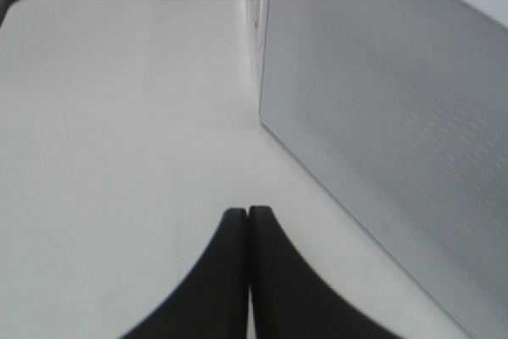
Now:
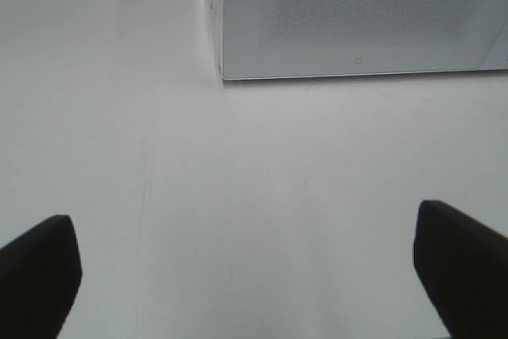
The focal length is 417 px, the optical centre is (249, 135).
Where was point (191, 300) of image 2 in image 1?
out of view
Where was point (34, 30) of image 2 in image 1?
[57, 47]
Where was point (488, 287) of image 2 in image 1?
on the gripper
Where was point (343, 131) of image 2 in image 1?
hidden
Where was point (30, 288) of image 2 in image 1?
on the gripper
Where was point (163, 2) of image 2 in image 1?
[200, 14]
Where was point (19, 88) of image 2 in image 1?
[40, 125]
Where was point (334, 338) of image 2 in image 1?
out of view
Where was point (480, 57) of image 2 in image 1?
out of view
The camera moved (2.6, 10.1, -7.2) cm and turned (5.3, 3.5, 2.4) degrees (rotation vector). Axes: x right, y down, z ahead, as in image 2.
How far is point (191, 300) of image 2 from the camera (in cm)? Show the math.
In image 1: out of view, so can't triangulate
Depth by eye ≈ 36.0 cm
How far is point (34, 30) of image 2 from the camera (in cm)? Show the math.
In image 1: (57, 47)
Lens distortion: small
Corrected for the turn = (57, 47) rotated by (-5.3, -3.5, -2.4) degrees = (25, 93)
Disparity in y = 93 - 30 = 63 px
Pixels from centre = 93 - 135 = -42 px
Depth = (focal length * move down - pixels from centre * move ahead) / disparity = (417 * 10.1 - (-42) * (-7.2)) / 63 = (4211.7 - 302.4) / 63 = 3909.3 / 63 = 62.1 cm
